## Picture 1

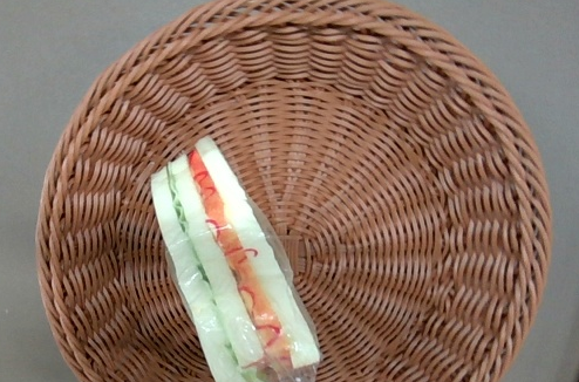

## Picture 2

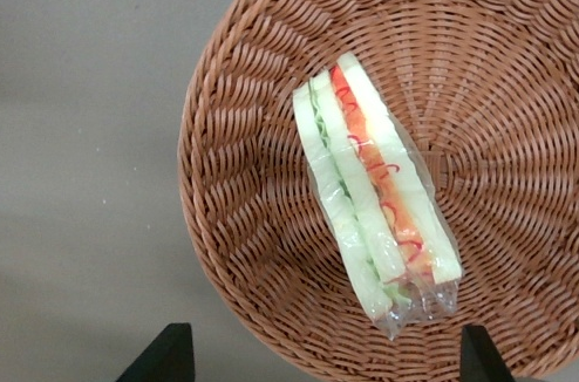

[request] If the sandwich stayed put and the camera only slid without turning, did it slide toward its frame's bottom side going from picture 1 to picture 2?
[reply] Yes.
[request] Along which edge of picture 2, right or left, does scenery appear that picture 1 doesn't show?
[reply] Left.
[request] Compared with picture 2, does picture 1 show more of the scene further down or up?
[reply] Up.
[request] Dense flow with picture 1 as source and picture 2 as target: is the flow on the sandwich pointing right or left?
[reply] Right.
